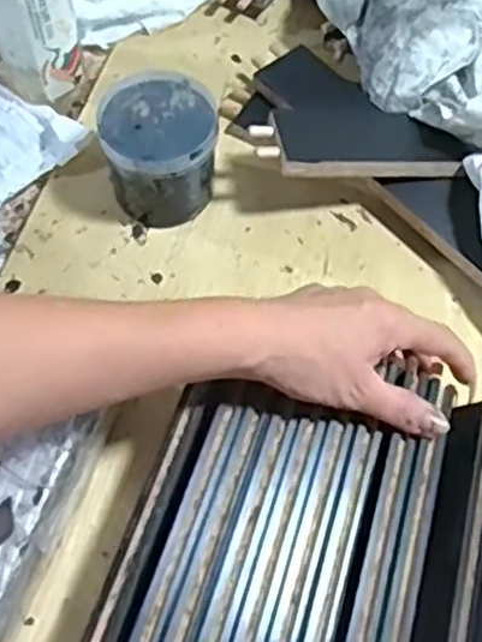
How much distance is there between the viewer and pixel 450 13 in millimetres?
578

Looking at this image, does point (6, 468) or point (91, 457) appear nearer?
point (6, 468)

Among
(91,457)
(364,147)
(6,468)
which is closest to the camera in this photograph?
(6,468)

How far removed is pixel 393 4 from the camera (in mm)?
583

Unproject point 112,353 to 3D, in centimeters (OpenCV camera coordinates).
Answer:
(-6.1, 1.5, 38.7)

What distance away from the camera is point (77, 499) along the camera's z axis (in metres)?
0.491

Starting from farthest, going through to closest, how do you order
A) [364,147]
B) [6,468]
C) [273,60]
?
1. [273,60]
2. [364,147]
3. [6,468]

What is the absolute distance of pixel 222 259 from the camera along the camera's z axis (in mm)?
581

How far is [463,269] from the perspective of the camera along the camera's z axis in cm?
56.0

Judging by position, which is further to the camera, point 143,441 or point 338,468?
point 143,441

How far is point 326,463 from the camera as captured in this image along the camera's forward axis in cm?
45.7

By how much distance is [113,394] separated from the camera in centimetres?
40.0

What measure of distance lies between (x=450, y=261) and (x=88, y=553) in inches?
12.21

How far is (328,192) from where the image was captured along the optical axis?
60.5 cm

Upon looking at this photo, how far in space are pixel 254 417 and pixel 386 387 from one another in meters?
0.077

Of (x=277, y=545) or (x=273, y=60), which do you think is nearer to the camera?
(x=277, y=545)

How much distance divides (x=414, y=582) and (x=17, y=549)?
20.2 centimetres

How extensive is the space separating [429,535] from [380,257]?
0.710 ft

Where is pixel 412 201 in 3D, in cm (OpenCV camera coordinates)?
(12.7, -8.9, 58.1)

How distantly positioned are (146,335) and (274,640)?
163 mm

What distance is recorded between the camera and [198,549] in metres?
0.435

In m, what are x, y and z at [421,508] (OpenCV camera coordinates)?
(0.098, 0.100, 0.447)

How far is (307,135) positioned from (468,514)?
0.276 metres
